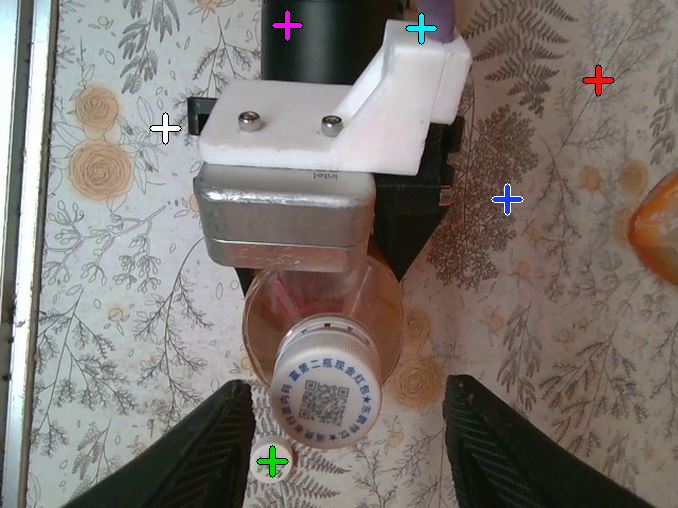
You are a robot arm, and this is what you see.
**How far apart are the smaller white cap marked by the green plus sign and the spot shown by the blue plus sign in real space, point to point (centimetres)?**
Estimated: 26.3 cm.

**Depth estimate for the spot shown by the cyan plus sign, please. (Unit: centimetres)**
The depth is 8.6 cm.

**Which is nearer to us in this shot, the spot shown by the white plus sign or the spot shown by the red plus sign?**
The spot shown by the white plus sign is nearer the lens.

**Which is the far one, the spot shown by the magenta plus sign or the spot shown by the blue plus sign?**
The farther one is the spot shown by the blue plus sign.

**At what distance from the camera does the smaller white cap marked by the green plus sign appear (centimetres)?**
It's roughly 29.6 cm from the lens.

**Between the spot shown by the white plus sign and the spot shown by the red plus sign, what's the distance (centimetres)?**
Estimated: 33.0 cm.

